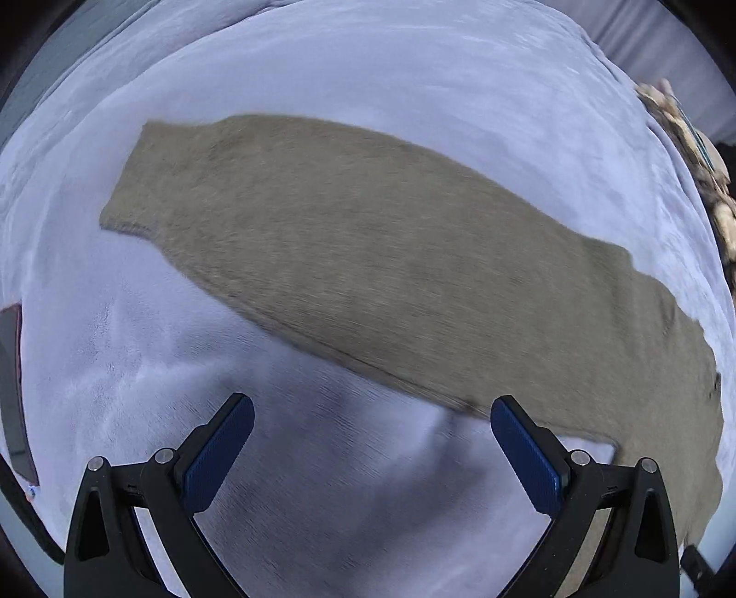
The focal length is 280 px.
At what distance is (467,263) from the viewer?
0.14m

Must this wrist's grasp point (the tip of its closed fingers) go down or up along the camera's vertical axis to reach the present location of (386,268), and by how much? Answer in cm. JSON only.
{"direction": "up", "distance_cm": 5.6}

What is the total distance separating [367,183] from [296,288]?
0.07m

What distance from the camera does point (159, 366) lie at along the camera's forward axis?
0.12 meters

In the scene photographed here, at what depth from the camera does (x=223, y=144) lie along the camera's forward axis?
5.50 inches

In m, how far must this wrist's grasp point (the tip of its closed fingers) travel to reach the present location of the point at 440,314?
0.05

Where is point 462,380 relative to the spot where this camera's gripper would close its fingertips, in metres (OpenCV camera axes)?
(0.045, -0.002, 0.000)

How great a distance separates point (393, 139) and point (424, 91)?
75 mm

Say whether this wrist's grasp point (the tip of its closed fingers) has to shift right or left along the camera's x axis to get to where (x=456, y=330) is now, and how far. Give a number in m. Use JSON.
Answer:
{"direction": "right", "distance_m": 0.043}

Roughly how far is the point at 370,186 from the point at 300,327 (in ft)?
0.27

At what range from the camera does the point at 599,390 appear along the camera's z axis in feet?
0.45

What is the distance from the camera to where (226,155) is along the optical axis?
0.453 ft

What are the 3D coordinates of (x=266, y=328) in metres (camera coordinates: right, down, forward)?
(-0.047, 0.007, 0.125)

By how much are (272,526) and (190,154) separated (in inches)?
8.71

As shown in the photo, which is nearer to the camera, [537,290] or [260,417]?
[260,417]

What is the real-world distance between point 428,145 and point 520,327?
0.12m

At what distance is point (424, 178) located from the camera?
0.475 feet

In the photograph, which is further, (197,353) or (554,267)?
(554,267)

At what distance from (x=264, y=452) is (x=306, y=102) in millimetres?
220

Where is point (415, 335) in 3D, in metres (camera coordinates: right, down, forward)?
(0.021, 0.010, 0.131)

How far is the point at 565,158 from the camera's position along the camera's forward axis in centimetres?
18.2

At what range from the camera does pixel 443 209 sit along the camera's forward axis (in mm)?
143

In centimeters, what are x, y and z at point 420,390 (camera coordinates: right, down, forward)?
(2.4, 3.7, 13.0)

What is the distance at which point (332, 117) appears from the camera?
0.16 meters
